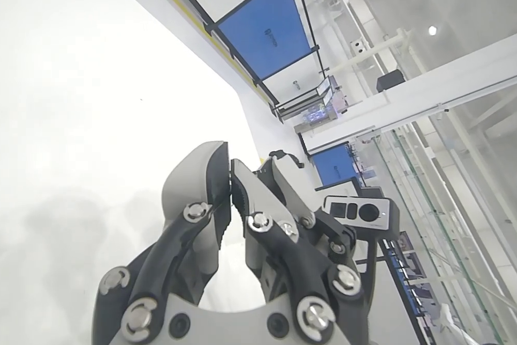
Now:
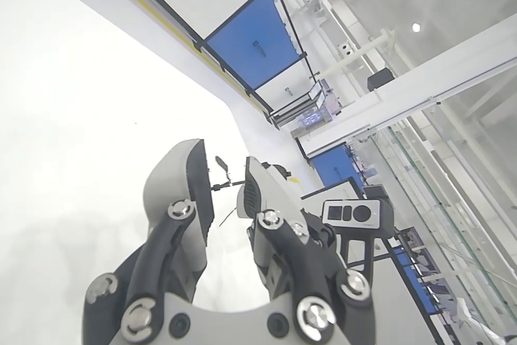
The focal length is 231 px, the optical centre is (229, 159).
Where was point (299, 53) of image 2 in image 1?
[311, 46]
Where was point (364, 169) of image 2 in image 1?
[363, 171]
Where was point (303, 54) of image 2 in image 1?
[315, 47]
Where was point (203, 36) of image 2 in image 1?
[215, 19]
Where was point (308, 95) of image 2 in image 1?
[316, 91]
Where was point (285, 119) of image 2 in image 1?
[289, 113]
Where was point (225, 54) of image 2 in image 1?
[235, 39]
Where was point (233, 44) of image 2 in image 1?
[245, 30]
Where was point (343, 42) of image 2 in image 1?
[356, 39]
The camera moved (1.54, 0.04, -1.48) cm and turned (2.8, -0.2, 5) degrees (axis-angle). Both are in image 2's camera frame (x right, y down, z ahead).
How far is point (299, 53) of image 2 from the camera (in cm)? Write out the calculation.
In image 1: (311, 46)
Lens distortion: small
With the camera's turn undone = (311, 46) rotated by (-2.8, 0.2, -5) degrees = (301, 53)
Shift in x = 301 - 299 = 2 px, too small to triangulate
Depth ~ 323.0 cm
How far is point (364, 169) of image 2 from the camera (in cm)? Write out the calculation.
In image 1: (363, 171)
Lens distortion: small
With the camera's turn undone = (363, 171) rotated by (-2.8, 0.2, -5) degrees = (365, 171)
Shift in y = 171 - 169 = 2 px, too small to triangulate
Depth ~ 450.2 cm
